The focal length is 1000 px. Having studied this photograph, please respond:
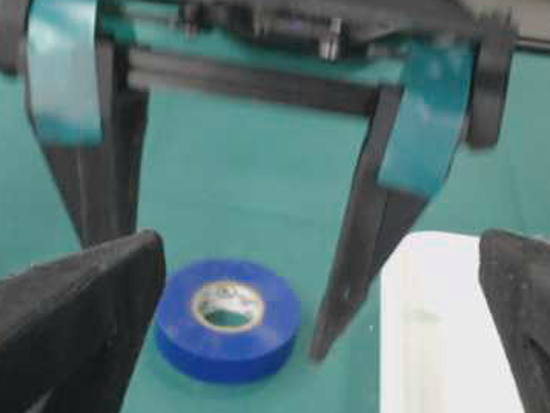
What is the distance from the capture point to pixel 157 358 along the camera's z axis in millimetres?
494

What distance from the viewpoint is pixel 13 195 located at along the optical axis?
57.9cm

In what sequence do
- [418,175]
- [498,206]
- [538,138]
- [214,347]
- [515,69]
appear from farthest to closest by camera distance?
[515,69] > [538,138] > [498,206] > [214,347] > [418,175]

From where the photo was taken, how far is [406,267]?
51.4 centimetres

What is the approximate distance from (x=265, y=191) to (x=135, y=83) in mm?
337

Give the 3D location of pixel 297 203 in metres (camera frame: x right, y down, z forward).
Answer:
(0.013, -0.002, 0.602)

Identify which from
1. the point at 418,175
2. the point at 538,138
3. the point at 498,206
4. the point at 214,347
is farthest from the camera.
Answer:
the point at 538,138

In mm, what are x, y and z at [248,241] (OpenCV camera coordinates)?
(-15, 20, 569)

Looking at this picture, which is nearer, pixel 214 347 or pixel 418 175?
pixel 418 175

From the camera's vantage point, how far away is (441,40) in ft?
0.830

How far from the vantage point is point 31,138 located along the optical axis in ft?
2.043

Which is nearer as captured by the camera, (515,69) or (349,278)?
(349,278)

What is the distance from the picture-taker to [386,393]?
0.440m

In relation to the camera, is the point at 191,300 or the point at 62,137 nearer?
the point at 62,137

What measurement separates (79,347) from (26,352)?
0.053ft

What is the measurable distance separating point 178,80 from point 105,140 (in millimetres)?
26

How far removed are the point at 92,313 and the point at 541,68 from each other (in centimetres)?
68.9

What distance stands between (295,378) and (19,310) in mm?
388

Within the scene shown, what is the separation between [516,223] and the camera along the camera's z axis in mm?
613

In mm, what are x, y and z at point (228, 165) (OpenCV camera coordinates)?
(-29, -26, 625)

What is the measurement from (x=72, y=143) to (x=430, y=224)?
370mm

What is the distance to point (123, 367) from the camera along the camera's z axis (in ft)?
0.485

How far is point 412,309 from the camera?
52.3 cm
